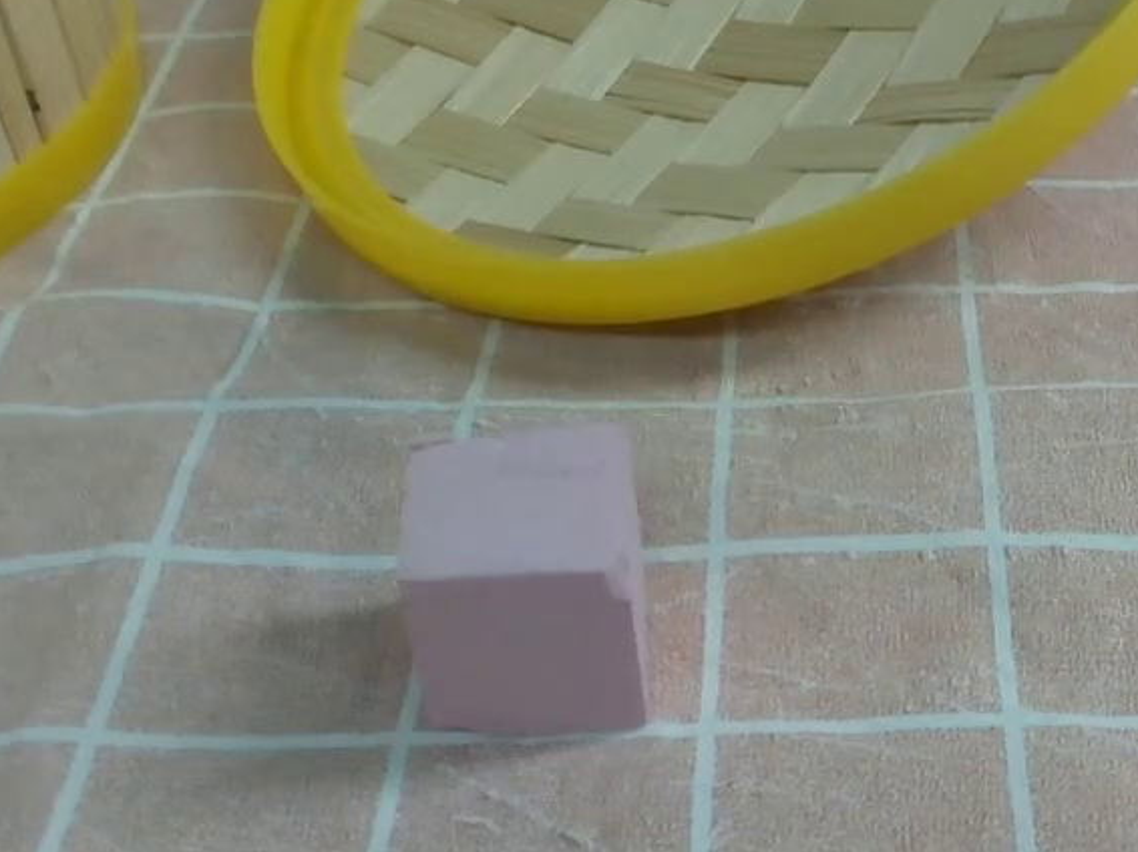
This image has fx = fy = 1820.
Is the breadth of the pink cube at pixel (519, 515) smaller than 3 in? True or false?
true

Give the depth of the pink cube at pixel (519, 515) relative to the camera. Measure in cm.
Looks like 27.2 cm.

